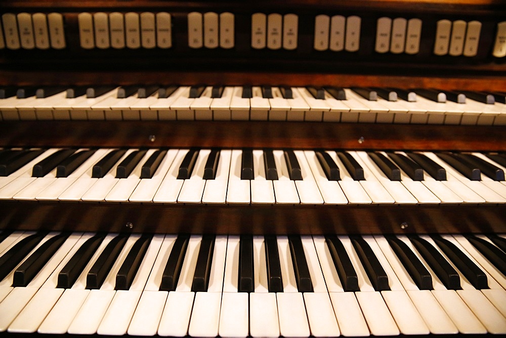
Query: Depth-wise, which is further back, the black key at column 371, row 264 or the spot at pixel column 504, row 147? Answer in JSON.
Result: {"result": "spot at pixel column 504, row 147"}
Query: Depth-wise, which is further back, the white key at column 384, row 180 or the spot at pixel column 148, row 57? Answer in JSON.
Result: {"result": "spot at pixel column 148, row 57"}
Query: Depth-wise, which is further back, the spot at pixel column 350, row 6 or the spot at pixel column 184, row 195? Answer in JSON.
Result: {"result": "spot at pixel column 350, row 6"}
